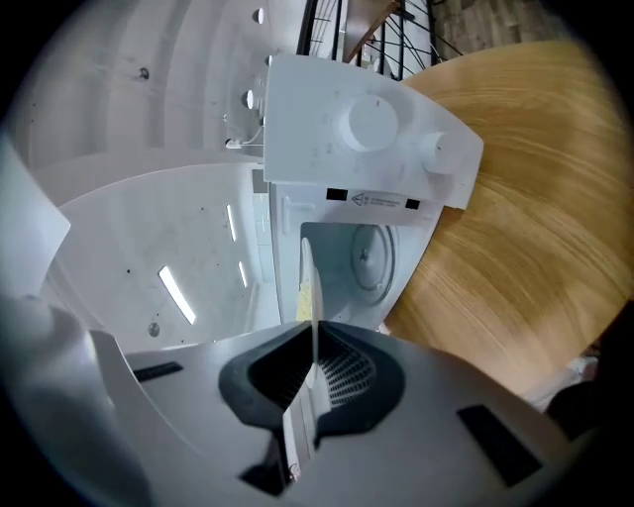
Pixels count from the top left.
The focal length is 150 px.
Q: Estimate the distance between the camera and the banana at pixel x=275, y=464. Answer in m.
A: No banana in view, so I can't say.
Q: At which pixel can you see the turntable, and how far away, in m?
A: x=369, y=255, 0.353 meters
